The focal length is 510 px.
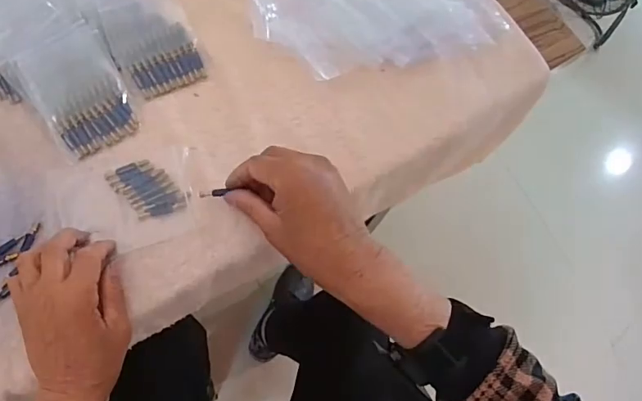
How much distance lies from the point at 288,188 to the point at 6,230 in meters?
0.240

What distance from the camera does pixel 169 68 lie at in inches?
17.53

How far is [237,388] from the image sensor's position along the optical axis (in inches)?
42.68

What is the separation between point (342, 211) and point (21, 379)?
275 millimetres

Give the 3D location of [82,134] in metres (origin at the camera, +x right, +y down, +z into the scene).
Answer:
(-0.202, -0.063, 0.401)

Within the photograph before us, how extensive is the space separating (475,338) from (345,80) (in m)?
0.252

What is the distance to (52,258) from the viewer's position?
0.324 m

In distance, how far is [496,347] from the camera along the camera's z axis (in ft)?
1.148

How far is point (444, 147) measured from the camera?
48.6cm

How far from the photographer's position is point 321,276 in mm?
343

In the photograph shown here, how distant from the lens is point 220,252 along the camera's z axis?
0.389 m

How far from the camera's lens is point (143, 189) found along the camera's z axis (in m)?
0.394

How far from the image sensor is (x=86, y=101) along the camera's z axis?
0.410 metres

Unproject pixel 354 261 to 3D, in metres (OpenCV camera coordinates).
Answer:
(0.023, 0.040, 0.340)

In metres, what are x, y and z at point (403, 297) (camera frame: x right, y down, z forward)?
(0.059, 0.064, 0.343)
